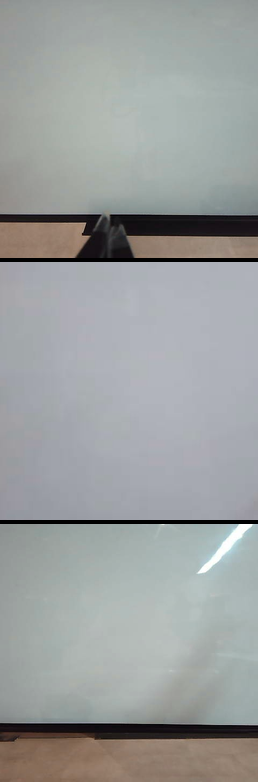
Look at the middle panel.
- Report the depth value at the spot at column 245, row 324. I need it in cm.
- The camera is 32 centimetres from the spot at column 245, row 324.
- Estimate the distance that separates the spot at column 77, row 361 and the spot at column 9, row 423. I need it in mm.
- My estimate is 67 millimetres.
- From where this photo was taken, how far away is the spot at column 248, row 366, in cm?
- About 33 centimetres.
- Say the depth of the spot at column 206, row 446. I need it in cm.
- It's 36 centimetres away.
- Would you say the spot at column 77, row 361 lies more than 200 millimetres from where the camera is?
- yes
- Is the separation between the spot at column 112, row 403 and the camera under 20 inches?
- yes
